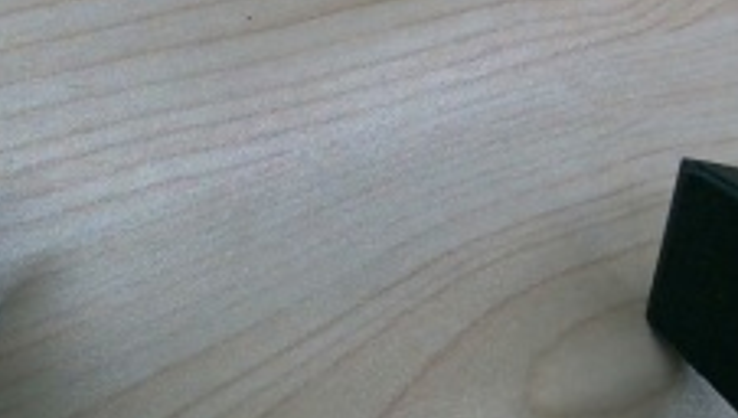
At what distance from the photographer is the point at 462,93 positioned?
0.132 meters

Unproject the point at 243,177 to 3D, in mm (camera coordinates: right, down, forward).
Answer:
(-21, -5, 118)

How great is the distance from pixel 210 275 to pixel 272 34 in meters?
0.049

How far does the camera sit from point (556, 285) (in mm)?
119

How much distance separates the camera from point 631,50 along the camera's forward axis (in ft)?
0.466

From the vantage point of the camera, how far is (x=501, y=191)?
0.409 ft

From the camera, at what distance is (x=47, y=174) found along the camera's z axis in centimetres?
11.3

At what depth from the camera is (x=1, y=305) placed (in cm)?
10.3

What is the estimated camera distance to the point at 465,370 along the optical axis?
11.1 cm

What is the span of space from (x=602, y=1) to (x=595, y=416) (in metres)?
0.081

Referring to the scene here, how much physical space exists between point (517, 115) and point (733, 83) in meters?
0.043

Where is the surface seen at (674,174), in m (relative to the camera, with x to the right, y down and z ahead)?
(0.052, -0.006, 0.132)

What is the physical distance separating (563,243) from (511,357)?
0.022 meters

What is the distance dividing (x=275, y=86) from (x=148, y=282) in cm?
4.2

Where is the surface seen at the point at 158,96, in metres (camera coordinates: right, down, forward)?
(-0.038, -0.020, 0.122)

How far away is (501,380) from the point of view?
111 mm

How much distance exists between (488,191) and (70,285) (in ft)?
0.231

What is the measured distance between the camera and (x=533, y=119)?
0.433 feet
